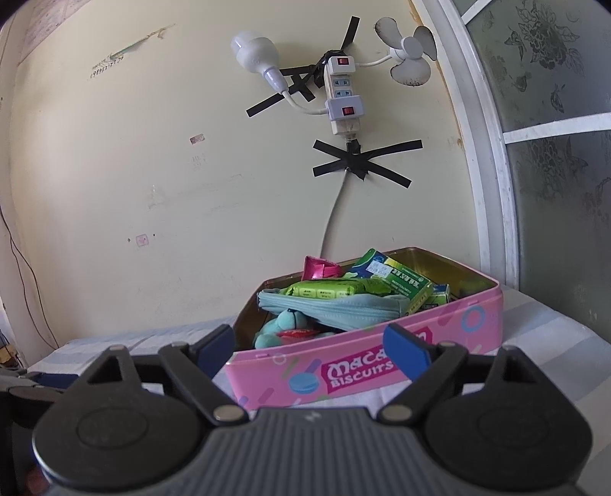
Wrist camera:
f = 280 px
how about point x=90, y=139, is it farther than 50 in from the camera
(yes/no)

no

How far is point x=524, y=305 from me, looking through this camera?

12.2 in

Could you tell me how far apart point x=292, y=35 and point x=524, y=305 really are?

26.6 in

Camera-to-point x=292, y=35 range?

18.8 in

